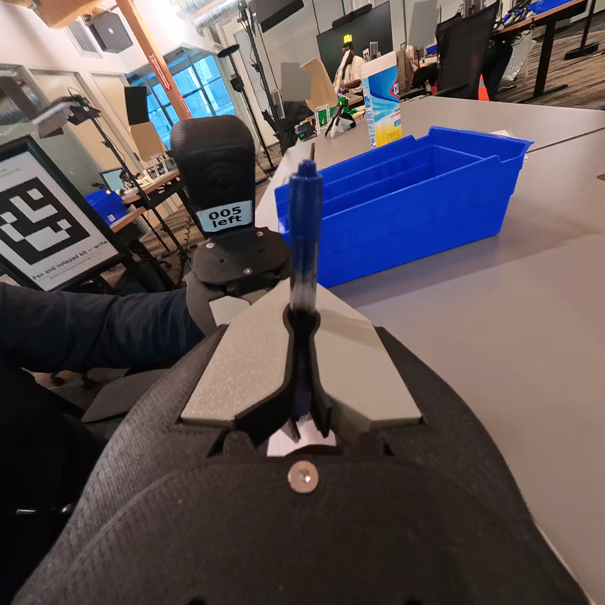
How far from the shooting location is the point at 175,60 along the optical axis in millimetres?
4912

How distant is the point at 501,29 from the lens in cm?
285.5

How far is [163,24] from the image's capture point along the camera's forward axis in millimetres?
4324

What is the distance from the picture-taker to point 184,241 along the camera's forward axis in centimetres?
344.1

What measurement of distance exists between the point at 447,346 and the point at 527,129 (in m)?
0.610

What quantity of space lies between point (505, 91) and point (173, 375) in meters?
5.440

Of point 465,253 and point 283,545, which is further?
point 465,253

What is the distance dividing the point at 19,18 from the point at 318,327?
6.284m

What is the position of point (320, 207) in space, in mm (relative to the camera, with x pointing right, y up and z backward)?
(5, 28, -74)

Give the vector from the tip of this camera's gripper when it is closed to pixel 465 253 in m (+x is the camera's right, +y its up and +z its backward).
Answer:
(0.204, 0.046, -0.163)

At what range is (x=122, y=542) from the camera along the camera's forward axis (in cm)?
4.1

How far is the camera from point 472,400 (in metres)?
0.190

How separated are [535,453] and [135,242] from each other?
7.555 ft

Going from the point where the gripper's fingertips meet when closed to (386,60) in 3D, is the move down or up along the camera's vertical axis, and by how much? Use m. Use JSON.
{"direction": "up", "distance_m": 0.547}

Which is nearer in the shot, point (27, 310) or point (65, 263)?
point (27, 310)

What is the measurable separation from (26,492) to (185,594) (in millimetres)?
419

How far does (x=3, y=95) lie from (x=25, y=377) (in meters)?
5.250

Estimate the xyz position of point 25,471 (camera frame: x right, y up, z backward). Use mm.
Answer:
(-320, -194, -292)

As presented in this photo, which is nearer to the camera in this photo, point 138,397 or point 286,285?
point 286,285

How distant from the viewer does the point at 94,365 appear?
0.380 m

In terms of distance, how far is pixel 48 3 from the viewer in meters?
3.531

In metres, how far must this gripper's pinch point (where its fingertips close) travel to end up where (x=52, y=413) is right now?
0.440

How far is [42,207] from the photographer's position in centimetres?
60.5

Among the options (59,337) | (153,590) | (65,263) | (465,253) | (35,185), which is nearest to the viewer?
(153,590)

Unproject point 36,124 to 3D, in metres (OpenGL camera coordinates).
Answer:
(-1.513, 1.011, -1.443)

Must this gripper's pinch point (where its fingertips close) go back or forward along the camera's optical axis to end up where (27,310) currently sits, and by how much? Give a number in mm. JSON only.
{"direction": "forward", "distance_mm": 180}

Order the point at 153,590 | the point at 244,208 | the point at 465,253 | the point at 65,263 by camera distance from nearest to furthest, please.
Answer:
the point at 153,590
the point at 244,208
the point at 465,253
the point at 65,263
